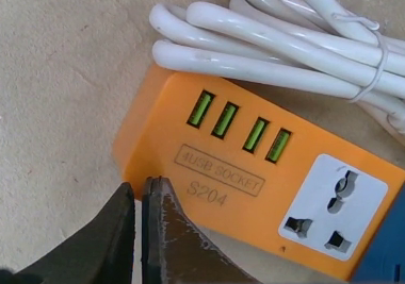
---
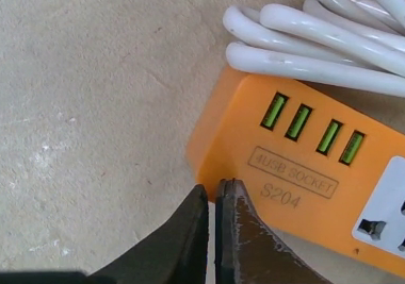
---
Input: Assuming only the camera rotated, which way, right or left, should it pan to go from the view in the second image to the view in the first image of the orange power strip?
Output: Right.
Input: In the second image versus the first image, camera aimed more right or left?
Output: Left.
